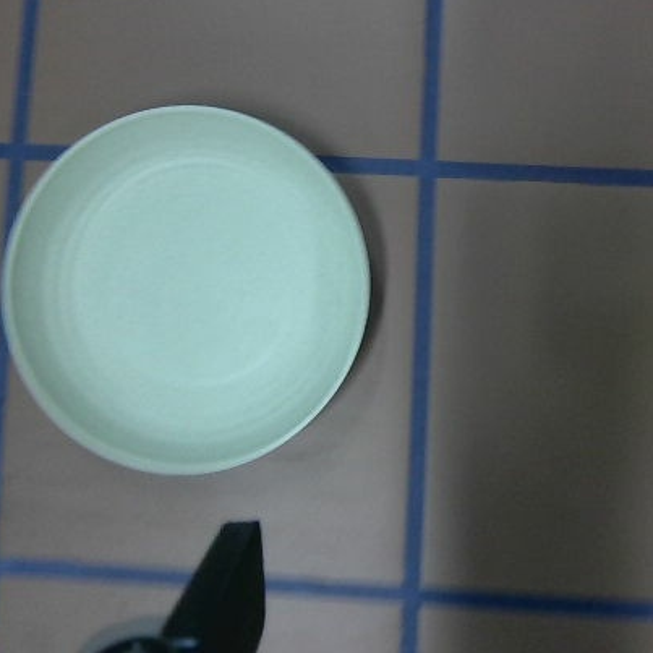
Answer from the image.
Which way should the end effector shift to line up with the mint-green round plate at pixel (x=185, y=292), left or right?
left
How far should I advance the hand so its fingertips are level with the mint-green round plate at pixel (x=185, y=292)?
0.271 meters
